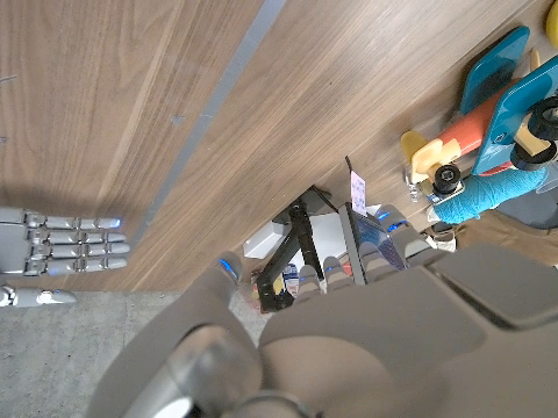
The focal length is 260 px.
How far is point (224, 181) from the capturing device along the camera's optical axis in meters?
0.490

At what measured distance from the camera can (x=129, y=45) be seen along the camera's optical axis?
28.4 centimetres

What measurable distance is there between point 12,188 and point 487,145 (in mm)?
798

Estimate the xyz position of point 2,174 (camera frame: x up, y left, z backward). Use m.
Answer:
(0.043, 0.386, -0.377)

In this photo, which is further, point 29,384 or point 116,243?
point 29,384

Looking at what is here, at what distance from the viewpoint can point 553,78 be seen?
0.382 m

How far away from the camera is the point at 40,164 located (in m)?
0.375

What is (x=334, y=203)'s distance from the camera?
71.5 centimetres

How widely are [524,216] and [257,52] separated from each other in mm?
1661

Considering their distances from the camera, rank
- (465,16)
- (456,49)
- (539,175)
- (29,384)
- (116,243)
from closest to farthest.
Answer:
(465,16), (456,49), (116,243), (29,384), (539,175)

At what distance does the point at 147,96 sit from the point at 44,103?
0.362 ft

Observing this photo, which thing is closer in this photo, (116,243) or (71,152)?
(71,152)

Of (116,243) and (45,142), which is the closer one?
(45,142)

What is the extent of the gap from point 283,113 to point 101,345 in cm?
74.2

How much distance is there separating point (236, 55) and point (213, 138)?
124 mm

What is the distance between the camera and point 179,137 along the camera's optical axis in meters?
0.389

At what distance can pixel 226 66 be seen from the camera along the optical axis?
322 millimetres

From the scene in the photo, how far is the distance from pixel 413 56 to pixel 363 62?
0.249ft

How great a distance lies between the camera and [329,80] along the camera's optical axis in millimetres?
367

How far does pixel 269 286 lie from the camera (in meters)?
0.738

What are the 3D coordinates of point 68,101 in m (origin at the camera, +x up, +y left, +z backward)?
(0.115, 0.247, -0.317)

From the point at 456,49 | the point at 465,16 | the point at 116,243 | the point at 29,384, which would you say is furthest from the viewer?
the point at 29,384

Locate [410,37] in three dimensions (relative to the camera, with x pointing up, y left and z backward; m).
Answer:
(0.206, -0.173, -0.342)
